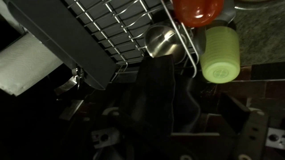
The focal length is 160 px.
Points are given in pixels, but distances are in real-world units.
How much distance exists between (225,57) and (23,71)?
1.800 feet

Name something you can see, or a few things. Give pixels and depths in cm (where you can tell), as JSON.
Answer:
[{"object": "wire rail", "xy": [186, 52]}, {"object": "dark curtain", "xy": [158, 93], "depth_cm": 35.2}]

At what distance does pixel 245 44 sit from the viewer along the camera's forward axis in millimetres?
355

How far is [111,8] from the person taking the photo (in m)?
0.392

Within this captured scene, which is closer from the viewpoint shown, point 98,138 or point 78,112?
point 98,138

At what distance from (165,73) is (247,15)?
18.7 centimetres

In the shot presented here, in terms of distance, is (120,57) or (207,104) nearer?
(207,104)

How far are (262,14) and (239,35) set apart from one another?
56 millimetres

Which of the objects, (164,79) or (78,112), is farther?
(78,112)

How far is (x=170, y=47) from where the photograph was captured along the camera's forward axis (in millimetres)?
352

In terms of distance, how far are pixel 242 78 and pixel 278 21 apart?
13.5 cm

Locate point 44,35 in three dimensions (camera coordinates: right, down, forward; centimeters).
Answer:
(-25.3, -11.5, 41.7)

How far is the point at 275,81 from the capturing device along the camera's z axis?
33.5 centimetres

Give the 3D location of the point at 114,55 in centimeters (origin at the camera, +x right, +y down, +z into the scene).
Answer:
(-9.5, -8.2, 52.7)

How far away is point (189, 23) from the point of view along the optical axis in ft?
0.698

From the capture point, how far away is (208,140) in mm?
92

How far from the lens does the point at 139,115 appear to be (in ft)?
1.206

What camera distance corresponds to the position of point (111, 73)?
1.759 feet
